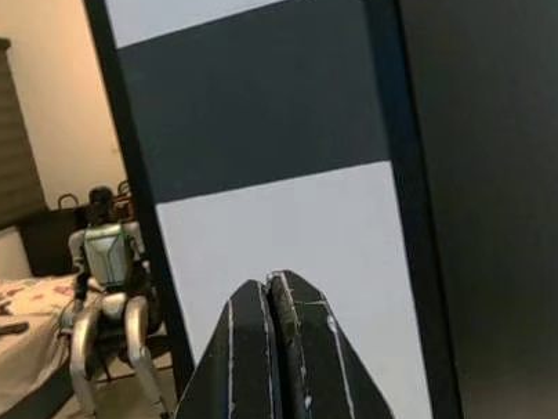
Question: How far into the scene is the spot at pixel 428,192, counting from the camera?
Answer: ~0.735 m

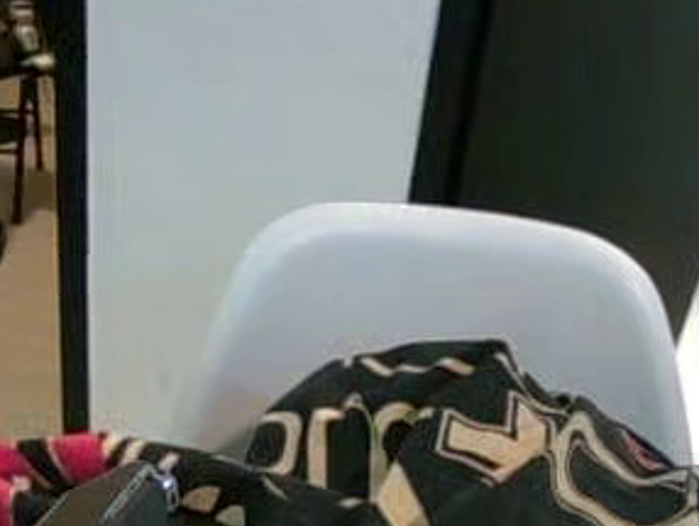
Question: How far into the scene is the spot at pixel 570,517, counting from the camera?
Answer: ~0.326 m

